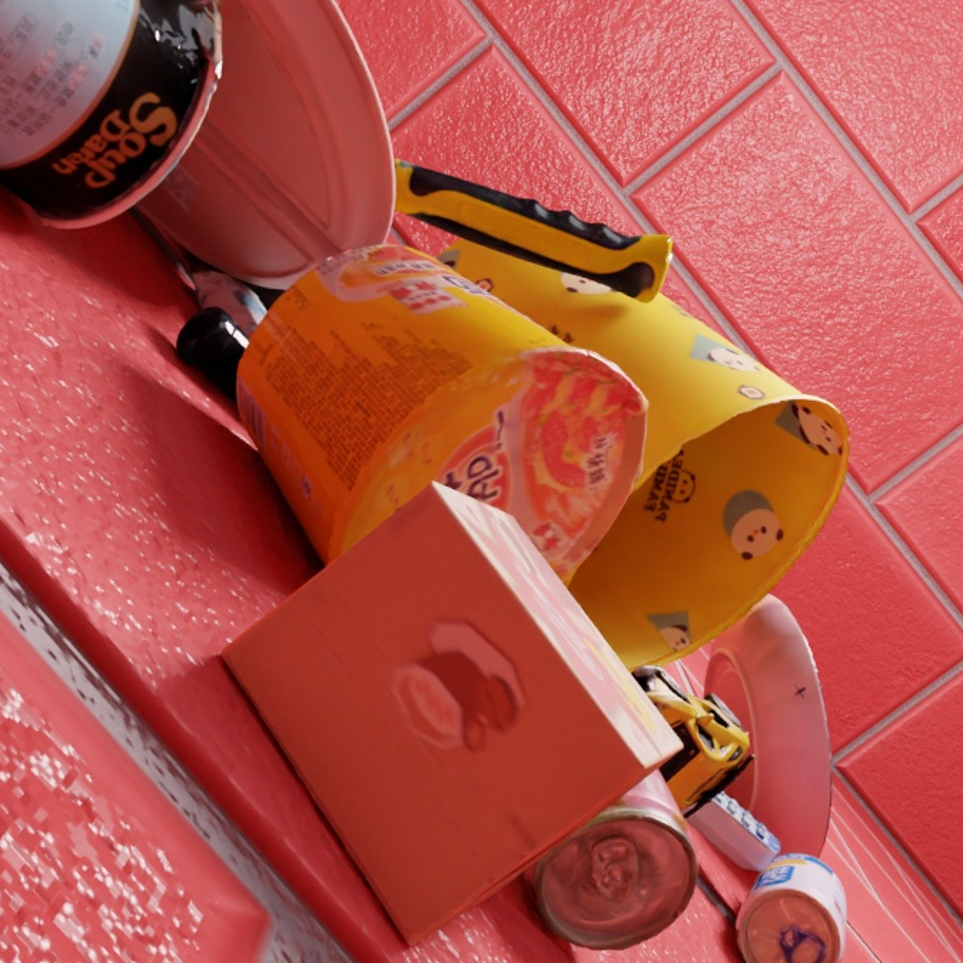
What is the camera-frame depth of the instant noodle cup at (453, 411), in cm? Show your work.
Opposite edges: (238, 411), (647, 411)
Physical span across the view ≈ 16.0 cm
Span in pixels = 647 - 238 = 409 px
Focal length ≈ 1310 px
Depth = focal length * physical span / span in pixels = 1310 * 16.0 / 409 = 51.2 cm
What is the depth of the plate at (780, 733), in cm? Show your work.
Opposite edges: (757, 603), (814, 856)
Physical span across the view ≈ 18.1 cm
Span in pixels = sqrt((814 - 757)^2 + (856 - 603)^2) = 259 px
Depth = focal length * physical span / span in pixels = 1310 * 18.1 / 259 = 91.5 cm
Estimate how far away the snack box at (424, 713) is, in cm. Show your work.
Opposite edges: (333, 561), (549, 850)
Physical span across the view ≈ 10.4 cm
Span in pixels = sqrt((549 - 333)^2 + (850 - 561)^2) = 361 px
Depth = focal length * physical span / span in pixels = 1310 * 10.4 / 361 = 37.7 cm
